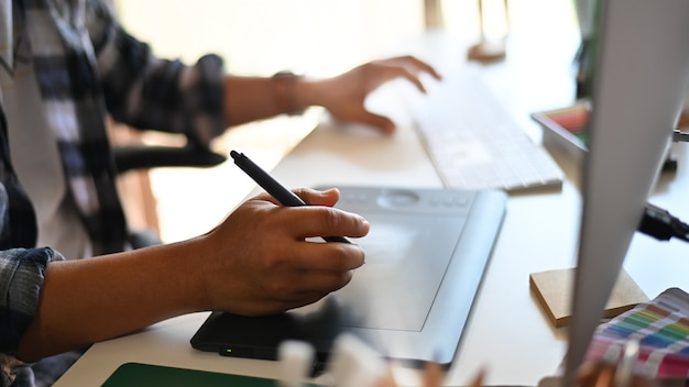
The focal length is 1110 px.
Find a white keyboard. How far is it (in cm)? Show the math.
Pixel: (479, 140)
Edge pixels: (420, 97), (558, 188)
Size in pixels = sqrt((558 - 420)^2 + (188 - 97)^2) = 165 px
Physical size: about 18.9 cm
Distance from the camera = focal length * physical size / size in pixels = 1110 * 18.9 / 165 = 127.1 cm
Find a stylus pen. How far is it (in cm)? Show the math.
Pixel: (274, 187)
Edge pixels: (230, 152), (350, 242)
Size in pixels = sqrt((350 - 230)^2 + (242 - 152)^2) = 150 px
Physical size: about 13.0 cm
Distance from the camera = focal length * physical size / size in pixels = 1110 * 13.0 / 150 = 96.2 cm
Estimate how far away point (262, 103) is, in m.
1.486
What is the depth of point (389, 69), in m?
1.403
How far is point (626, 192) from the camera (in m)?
0.703
